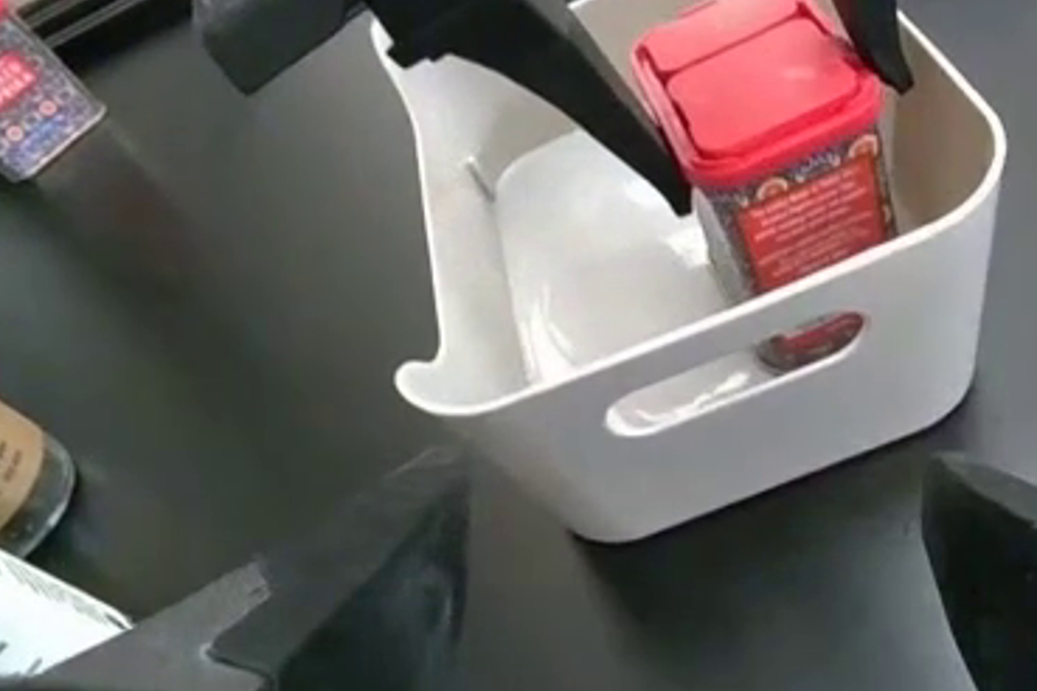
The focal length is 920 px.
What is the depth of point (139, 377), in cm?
36.5
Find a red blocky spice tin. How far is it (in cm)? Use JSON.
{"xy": [762, 91], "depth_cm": 20.9}
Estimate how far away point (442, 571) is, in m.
0.094
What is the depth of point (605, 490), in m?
0.218
